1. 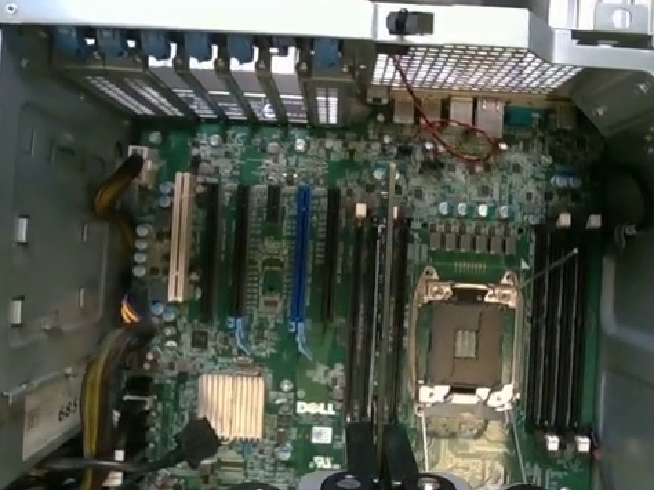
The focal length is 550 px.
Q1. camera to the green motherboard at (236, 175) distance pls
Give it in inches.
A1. 14.8 inches

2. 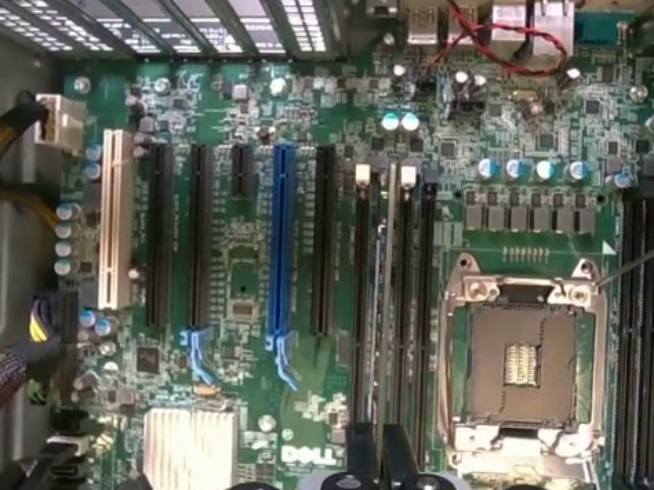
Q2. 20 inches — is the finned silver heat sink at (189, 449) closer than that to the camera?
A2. yes

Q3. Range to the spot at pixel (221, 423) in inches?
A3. 10.3 inches

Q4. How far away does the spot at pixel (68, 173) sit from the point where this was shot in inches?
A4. 10.9 inches

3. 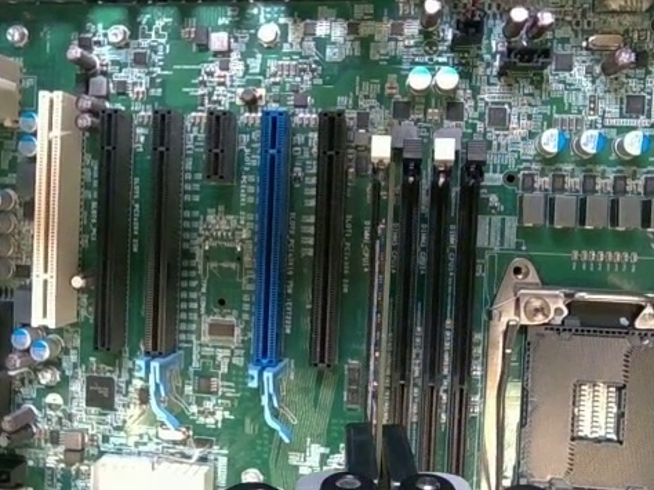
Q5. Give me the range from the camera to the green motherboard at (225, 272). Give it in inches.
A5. 8.0 inches

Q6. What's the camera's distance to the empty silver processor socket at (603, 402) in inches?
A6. 7.3 inches

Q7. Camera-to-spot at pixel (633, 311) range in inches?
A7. 7.3 inches

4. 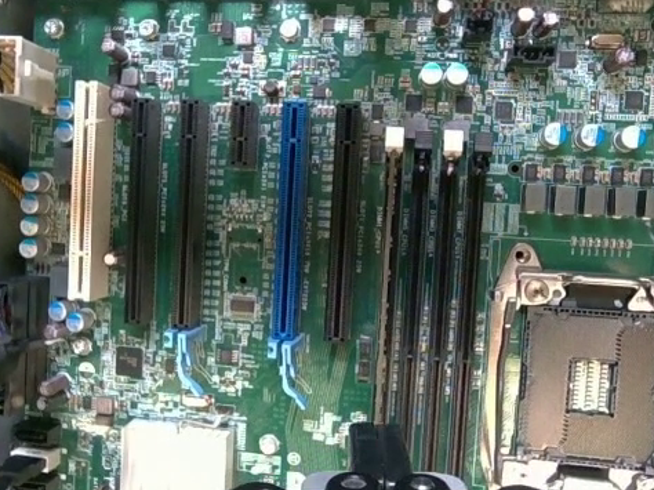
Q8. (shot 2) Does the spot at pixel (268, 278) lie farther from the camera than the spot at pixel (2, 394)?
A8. yes

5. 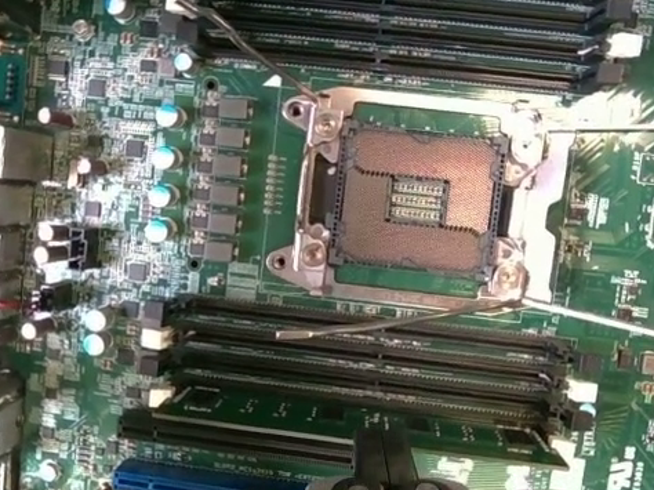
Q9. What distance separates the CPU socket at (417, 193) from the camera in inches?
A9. 7.7 inches

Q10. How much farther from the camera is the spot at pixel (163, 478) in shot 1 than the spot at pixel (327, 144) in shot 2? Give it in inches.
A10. 4.3 inches

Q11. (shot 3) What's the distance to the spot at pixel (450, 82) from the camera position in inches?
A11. 7.2 inches

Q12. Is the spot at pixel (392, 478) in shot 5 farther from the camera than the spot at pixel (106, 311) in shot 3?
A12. no

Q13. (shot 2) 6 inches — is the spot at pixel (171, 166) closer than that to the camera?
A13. no

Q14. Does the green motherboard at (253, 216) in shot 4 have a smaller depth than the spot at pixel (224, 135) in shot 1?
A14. yes

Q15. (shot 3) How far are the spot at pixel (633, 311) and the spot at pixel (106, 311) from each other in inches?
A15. 7.4 inches

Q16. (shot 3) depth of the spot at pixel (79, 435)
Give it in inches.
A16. 8.3 inches

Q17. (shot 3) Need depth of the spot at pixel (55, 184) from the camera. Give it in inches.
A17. 7.7 inches

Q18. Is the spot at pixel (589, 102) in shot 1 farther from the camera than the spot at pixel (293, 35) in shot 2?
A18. yes

